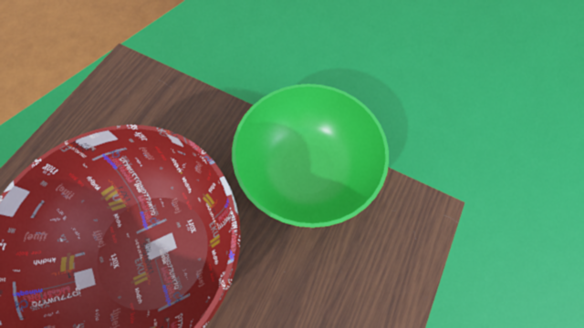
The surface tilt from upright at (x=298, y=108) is 31°.
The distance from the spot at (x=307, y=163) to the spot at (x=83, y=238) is 8.9 in.
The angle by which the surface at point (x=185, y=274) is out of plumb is 90°.
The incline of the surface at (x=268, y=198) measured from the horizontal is 54°.
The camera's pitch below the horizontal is 68°.
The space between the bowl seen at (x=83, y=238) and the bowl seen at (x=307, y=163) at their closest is 0.4 in.
